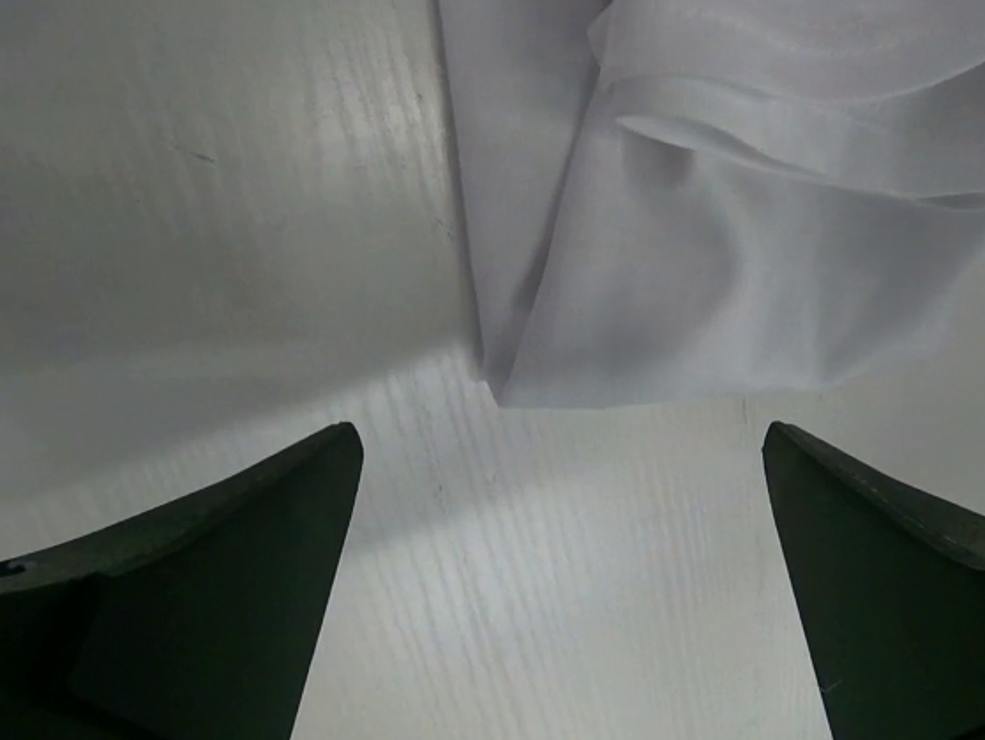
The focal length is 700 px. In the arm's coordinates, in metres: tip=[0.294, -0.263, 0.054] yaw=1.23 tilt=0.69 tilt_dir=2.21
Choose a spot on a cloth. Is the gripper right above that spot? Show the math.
Cloth: at (797, 242)
Going straight down, the gripper lands at: (504, 384)
Offset right in the image ≈ 0.092 m
Offset up in the image ≈ 0.031 m
Image right, in the arm's axes = (cos(yaw), sin(yaw)) = (cos(1.23), sin(1.23)) = (0.334, 0.942)
Image up, in the arm's axes = (-sin(yaw), cos(yaw)) = (-0.942, 0.334)
Move = offset right * image right + offset up * image up = 0.092 * (0.334, 0.942) + 0.031 * (-0.942, 0.334) = (0.002, 0.097) m
Goal = tip + move = (0.294, -0.263) + (0.002, 0.097) = (0.296, -0.166) m
Length of the move = sqrt(0.002^2 + 0.097^2) = 0.097 m
Lined up (within 0.02 m)? 0.097 >= 0.02, so no
